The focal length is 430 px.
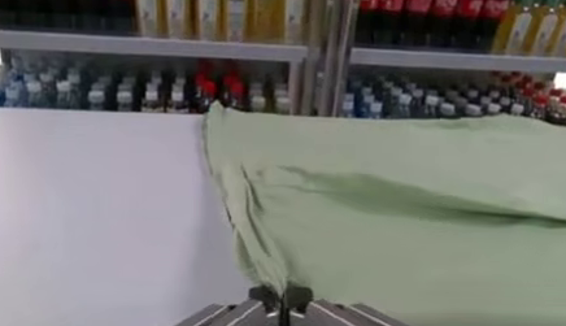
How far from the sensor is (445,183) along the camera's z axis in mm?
348

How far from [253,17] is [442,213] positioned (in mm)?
902

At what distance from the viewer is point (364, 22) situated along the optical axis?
1156 mm

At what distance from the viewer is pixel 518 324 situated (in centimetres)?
21.7

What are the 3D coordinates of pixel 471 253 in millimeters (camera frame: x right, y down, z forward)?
(117, 57, 271)

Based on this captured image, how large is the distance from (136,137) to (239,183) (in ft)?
0.403

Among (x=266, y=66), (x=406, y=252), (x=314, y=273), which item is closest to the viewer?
(x=314, y=273)

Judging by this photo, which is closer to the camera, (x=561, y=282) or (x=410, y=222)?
(x=561, y=282)

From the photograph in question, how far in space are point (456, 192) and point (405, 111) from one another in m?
0.953

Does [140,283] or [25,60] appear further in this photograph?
[25,60]

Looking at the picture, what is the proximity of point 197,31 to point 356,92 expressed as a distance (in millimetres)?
528

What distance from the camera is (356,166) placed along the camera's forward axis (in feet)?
1.181

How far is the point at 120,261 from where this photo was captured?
0.232 m

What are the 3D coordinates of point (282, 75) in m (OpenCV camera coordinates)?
(-0.005, -0.265, 1.341)

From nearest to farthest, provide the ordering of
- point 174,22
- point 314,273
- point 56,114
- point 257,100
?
1. point 314,273
2. point 56,114
3. point 174,22
4. point 257,100

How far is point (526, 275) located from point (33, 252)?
0.286m

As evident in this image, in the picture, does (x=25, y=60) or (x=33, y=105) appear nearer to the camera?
(x=33, y=105)

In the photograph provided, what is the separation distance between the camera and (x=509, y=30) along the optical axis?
1215mm

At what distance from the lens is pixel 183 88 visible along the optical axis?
47.26 inches

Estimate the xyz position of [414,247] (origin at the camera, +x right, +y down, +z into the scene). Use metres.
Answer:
(0.082, 0.053, 0.271)

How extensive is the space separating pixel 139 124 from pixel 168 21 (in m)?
0.747

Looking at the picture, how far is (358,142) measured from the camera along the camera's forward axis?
15.88 inches

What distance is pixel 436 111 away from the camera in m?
1.302
